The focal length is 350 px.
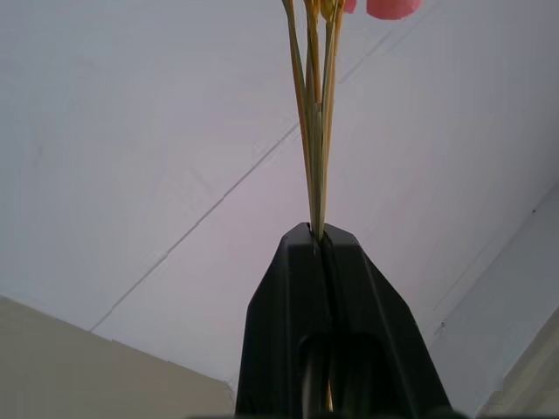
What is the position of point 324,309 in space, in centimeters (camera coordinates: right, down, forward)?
(0.8, 1.8, 6.4)

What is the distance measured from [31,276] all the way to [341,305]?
0.527 m

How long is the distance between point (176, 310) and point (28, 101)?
1.307 feet

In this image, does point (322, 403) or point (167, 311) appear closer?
point (322, 403)

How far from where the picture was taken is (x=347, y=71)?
0.608m

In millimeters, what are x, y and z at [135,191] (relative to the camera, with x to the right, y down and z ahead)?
(-208, -28, 493)

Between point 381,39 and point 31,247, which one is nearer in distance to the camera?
point 31,247

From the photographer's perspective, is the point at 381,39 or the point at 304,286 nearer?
the point at 304,286

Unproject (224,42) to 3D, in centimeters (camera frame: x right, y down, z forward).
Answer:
(-7.7, -23.7, 47.8)

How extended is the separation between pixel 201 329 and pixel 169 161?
0.349 metres

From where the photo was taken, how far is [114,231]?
49.8cm

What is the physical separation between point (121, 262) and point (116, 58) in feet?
0.955

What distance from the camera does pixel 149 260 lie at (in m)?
0.550

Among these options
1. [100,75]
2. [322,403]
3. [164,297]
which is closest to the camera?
[322,403]

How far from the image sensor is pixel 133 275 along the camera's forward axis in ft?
1.782

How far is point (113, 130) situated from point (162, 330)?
14.47 inches

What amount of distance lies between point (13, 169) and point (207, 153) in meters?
0.247

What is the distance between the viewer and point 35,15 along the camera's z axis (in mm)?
354

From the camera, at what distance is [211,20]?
1.496 feet

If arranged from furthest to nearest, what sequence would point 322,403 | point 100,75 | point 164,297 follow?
point 164,297 → point 100,75 → point 322,403

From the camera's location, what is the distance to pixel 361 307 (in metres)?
0.064

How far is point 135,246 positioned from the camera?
52.7 centimetres

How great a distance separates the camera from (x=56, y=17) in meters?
0.364
